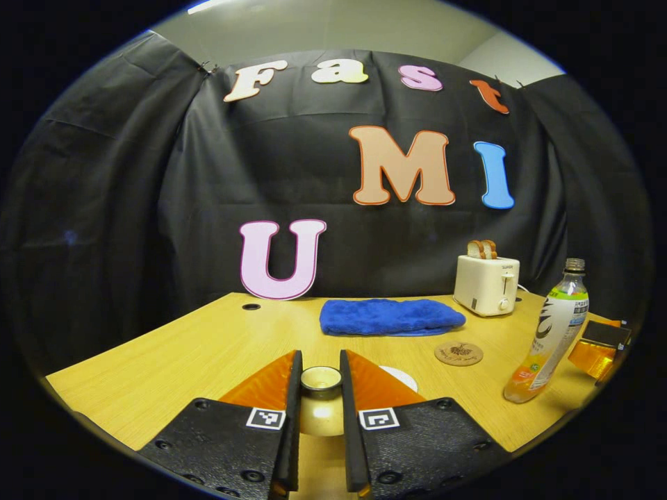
Q1. The point at column 399, row 352 from the point at column 216, row 405, distance?
[A] 372 mm [B] 653 mm
A1. A

Q2. Looking at this photo, what's the depth of the point at column 399, row 352?
[A] 355 mm [B] 195 mm [C] 107 mm
A2. A

Q3. Tell me how far into the scene the point at column 216, row 405 sits, measured from the camera.
[A] 26 mm [B] 120 mm [C] 258 mm [D] 56 mm
A3. D

